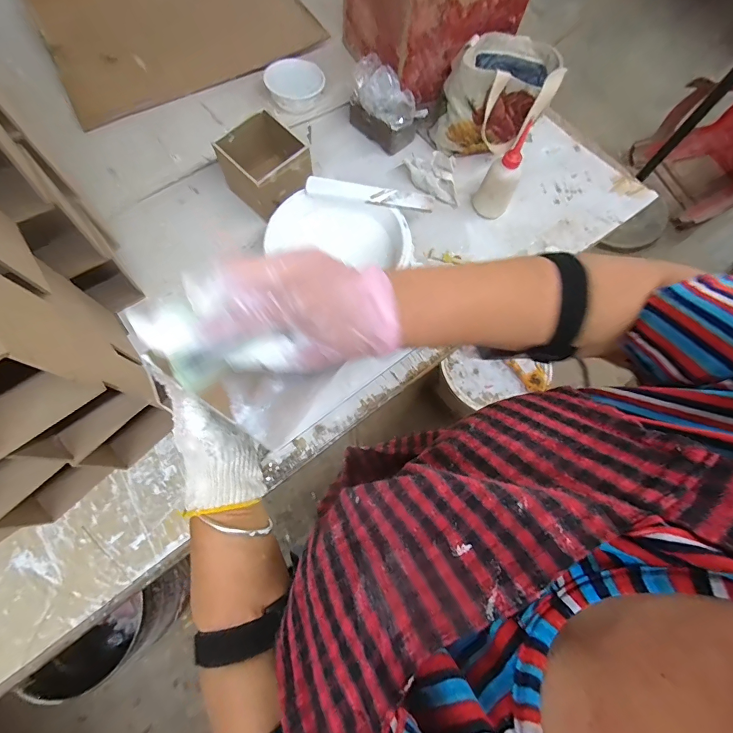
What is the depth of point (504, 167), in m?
0.646
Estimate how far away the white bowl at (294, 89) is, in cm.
75.9
